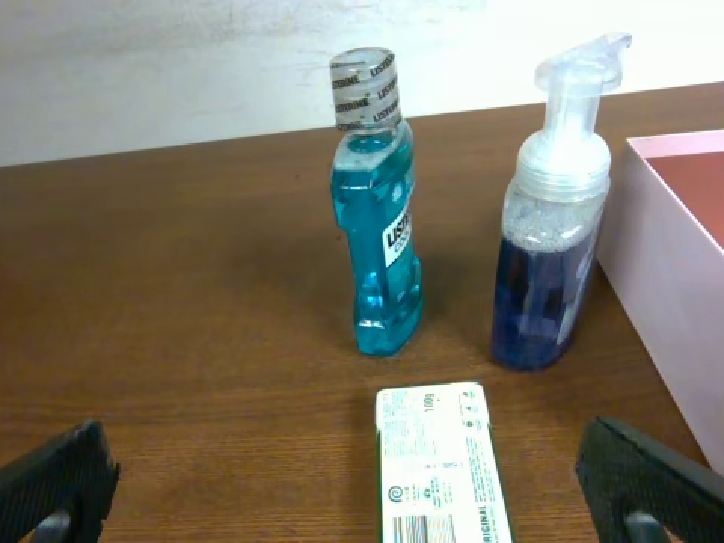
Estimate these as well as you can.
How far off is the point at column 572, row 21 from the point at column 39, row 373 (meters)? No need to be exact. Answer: 0.58
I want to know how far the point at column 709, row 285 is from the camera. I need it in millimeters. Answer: 228
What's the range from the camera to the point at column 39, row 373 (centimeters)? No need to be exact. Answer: 34
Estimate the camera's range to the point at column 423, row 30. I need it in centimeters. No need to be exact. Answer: 52
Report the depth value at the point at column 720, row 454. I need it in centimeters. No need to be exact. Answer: 23
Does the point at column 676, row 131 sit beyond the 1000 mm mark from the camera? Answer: No.
